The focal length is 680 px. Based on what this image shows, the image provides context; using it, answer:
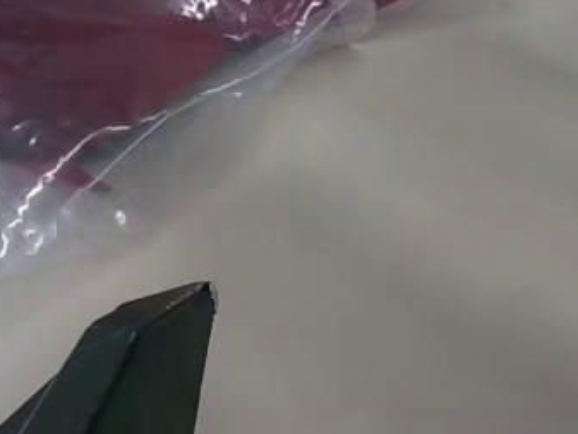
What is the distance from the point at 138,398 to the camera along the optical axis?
0.243ft

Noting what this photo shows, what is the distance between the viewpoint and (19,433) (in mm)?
67

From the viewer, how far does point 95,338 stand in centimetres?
7.8

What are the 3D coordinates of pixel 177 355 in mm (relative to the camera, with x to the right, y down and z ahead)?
(-14, 18, 87)

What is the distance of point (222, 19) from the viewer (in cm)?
20.9

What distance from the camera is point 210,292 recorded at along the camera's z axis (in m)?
0.11

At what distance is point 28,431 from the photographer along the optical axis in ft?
0.22

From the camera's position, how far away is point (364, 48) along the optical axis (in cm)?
24.9

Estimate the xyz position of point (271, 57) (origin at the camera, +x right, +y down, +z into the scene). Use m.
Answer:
(-0.005, -0.050, 0.221)

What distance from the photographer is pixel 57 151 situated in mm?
189

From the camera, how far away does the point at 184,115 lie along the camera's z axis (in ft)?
0.69
